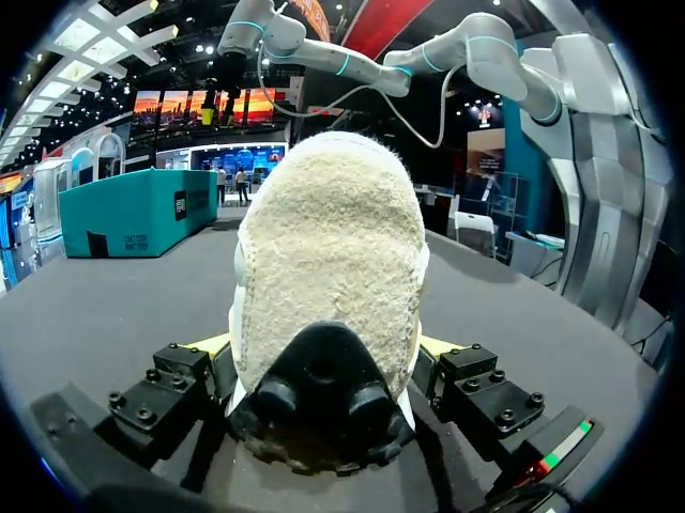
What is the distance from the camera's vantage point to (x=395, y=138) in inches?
97.32

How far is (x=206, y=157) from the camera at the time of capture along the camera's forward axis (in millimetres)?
4672

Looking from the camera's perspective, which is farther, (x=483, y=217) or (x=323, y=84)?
(x=323, y=84)

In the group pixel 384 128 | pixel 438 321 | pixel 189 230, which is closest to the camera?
pixel 438 321

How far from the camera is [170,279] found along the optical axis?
222 mm

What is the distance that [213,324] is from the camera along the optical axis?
0.527 ft

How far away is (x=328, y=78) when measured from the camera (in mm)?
1805

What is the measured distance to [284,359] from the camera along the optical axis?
0.165ft

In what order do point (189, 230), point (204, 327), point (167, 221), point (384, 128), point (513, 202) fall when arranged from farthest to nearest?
point (384, 128), point (513, 202), point (189, 230), point (167, 221), point (204, 327)

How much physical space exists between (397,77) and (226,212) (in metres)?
0.733

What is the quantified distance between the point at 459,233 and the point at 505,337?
1.769m

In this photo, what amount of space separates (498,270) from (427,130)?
3.102 metres

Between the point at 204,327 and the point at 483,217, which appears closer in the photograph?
the point at 204,327

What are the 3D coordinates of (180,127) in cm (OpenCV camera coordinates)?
(-378.8, -313.7, 390.6)

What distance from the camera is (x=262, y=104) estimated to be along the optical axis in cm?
443.5

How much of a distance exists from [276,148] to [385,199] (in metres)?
5.895

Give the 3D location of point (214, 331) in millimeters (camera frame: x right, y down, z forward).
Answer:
(-95, 60, 153)

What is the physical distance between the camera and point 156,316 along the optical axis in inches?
5.98

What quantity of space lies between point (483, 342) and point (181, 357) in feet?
0.669

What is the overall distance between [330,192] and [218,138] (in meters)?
6.122

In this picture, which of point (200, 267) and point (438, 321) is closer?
point (438, 321)

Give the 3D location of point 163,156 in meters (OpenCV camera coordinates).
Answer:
(-4.401, -2.543, 4.133)

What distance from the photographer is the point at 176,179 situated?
32.0 centimetres
